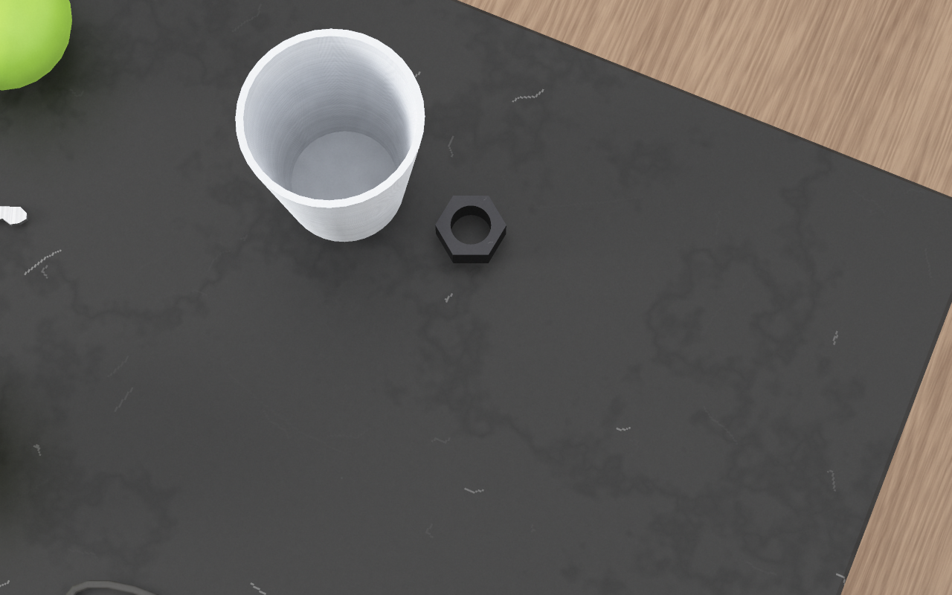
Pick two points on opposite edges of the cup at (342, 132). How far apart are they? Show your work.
Actual span ≈ 7.8 cm
Endpoints: (268, 51), (402, 197)
Apparent span = √((402 − 268)² + (197 − 51)²) = 198 px
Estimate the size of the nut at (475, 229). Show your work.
Actual span ≈ 2.9 cm
Endpoints: (436, 229), (506, 229)
Apparent span = 506 − 436 = 70 px
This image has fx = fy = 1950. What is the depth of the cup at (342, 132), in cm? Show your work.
Depth = focal length × actual span ÷ apparent span = 1950 × 7.8 ÷ 198 = 76.8 cm
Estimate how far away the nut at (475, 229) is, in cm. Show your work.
Depth = focal length × actual span ÷ apparent span = 1950 × 2.9 ÷ 70 = 80.8 cm
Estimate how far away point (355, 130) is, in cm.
82.7
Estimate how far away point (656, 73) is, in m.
1.640
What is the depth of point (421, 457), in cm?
79.8
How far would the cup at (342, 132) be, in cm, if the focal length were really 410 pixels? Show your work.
Depth = focal length × actual span ÷ apparent span = 410 × 7.8 ÷ 198 = 16.2 cm
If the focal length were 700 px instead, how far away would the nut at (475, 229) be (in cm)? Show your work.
Depth = focal length × actual span ÷ apparent span = 700 × 2.9 ÷ 70 = 29.0 cm
